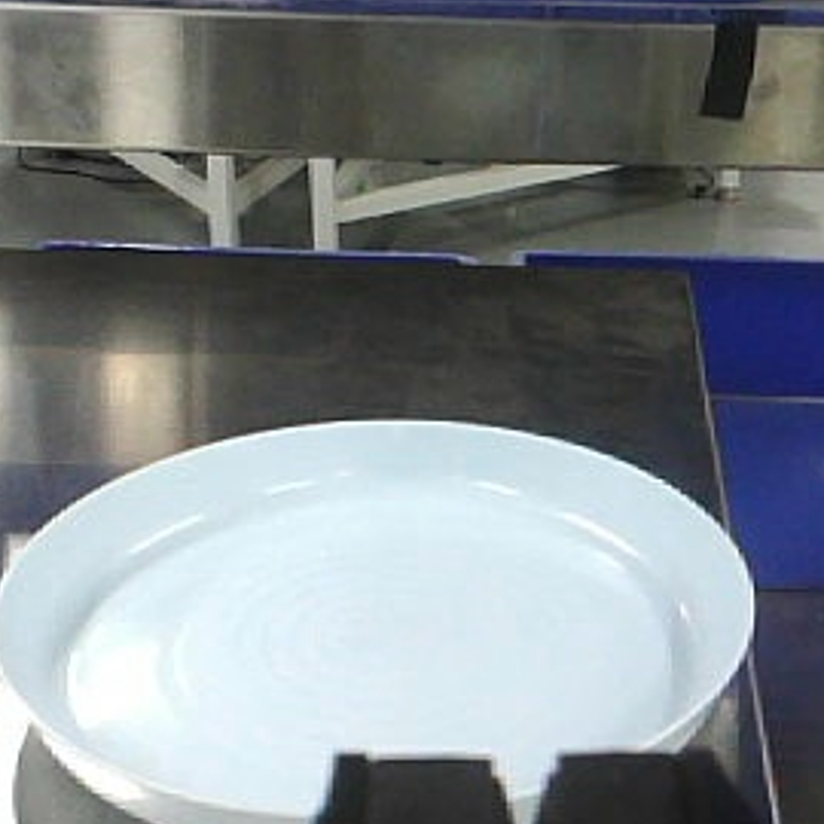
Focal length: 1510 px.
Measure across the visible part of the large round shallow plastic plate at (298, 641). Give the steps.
True span ≈ 17.4 cm
Opposite edges: (1, 676), (750, 588)
Span in the image = √((750 - 1)² + (676 - 588)²) = 754 px
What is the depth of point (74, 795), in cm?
32.9
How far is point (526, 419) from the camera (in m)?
0.510
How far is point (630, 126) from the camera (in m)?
0.620
